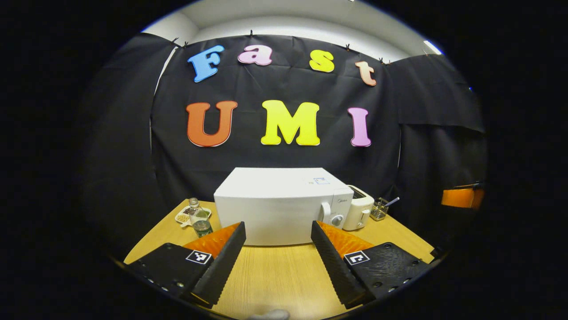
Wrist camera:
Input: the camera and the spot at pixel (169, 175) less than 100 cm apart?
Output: yes
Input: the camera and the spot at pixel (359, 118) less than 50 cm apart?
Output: no
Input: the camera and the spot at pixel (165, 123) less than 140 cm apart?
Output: yes
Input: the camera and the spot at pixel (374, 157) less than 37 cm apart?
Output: no
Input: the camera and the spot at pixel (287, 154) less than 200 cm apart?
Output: yes
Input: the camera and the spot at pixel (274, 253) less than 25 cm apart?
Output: no
